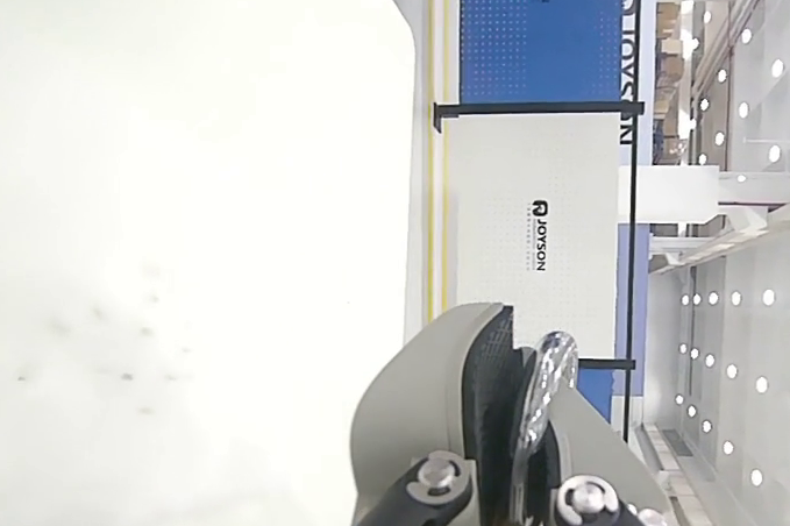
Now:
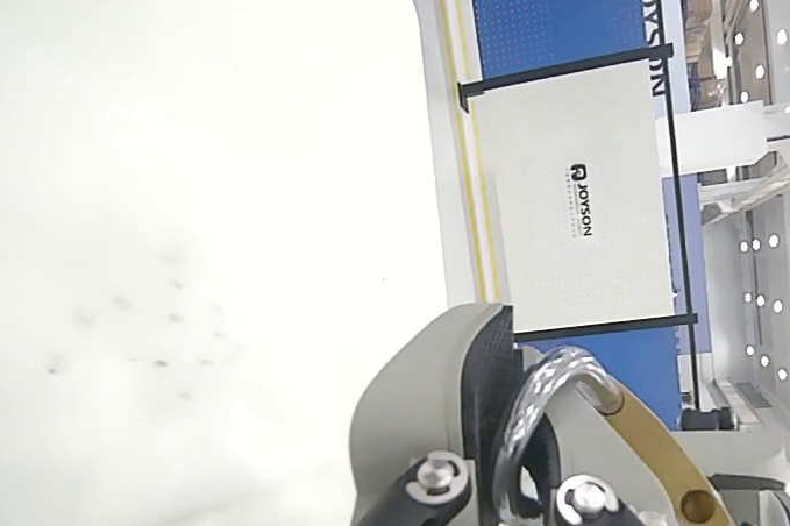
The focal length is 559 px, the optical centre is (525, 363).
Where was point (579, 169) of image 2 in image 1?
[541, 205]
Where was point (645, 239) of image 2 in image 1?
[595, 281]
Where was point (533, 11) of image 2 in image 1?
[517, 47]
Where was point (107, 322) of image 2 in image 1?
[88, 334]
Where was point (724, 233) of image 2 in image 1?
[668, 284]
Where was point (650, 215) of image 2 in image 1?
[603, 259]
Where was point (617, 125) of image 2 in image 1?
[582, 168]
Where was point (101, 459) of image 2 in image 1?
[62, 471]
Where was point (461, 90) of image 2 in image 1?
[436, 110]
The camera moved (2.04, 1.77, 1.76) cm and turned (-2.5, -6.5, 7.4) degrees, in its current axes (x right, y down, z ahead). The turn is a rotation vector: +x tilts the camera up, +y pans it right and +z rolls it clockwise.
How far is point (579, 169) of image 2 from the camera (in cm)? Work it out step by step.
Match in image 1: (541, 205)
Lens distortion: small
With the camera's turn undone = (541, 205) rotated by (2.5, 6.5, -7.4) degrees = (583, 172)
Shift in x = 583 - 579 = 4 px, too small to triangulate
Depth by eye ~ 306.8 cm
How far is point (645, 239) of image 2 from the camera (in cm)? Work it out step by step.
Match in image 1: (595, 281)
Lens distortion: small
With the camera's turn undone = (595, 281) rotated by (2.5, 6.5, -7.4) degrees = (648, 241)
Shift in x = 648 - 645 = 3 px, too small to triangulate
Depth by eye ~ 307.4 cm
